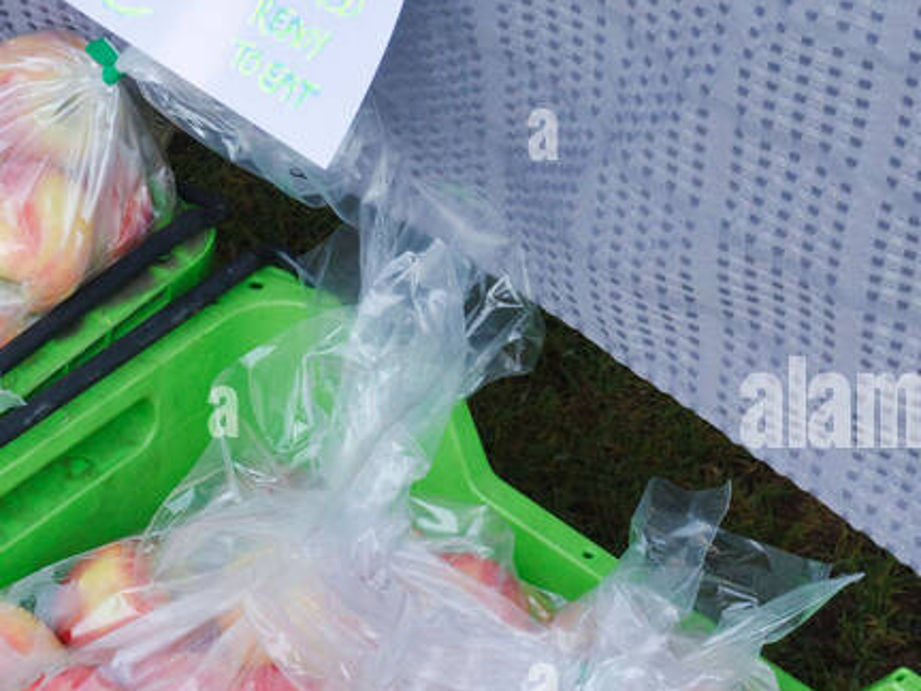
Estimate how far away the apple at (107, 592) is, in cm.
144.6
